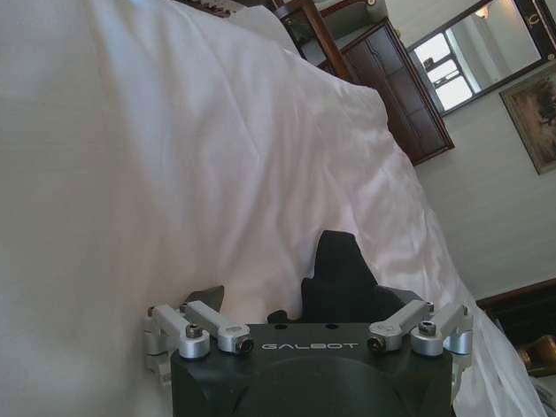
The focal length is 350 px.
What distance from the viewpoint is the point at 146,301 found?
154mm

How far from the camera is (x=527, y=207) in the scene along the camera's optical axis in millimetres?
3061

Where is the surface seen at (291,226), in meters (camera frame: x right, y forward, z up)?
(0.012, 0.290, -0.015)

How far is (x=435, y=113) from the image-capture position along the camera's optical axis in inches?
106.62

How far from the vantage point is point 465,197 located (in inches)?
126.56

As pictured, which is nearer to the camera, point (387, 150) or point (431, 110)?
point (387, 150)

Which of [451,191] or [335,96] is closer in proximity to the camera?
[335,96]

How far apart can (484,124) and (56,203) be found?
352.3 centimetres

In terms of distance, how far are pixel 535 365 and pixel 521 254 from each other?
131.8 centimetres

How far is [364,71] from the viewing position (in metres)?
2.799

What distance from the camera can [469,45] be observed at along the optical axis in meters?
2.872

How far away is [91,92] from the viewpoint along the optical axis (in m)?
0.143

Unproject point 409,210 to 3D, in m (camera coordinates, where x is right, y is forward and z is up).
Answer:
(0.319, 0.844, -0.004)

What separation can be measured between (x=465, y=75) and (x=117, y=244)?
3.443 meters

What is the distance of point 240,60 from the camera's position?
287 millimetres

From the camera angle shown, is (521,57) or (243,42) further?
(521,57)

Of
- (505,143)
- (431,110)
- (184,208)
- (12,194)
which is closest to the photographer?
(12,194)

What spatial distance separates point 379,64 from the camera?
2.748 metres

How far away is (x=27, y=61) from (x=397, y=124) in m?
2.969

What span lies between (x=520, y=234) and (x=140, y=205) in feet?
12.281

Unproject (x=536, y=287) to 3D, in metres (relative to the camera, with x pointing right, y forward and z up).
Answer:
(2.341, 3.103, -0.713)

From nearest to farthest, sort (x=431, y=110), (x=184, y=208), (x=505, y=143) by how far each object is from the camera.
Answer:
(x=184, y=208)
(x=431, y=110)
(x=505, y=143)

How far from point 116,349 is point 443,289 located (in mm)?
827
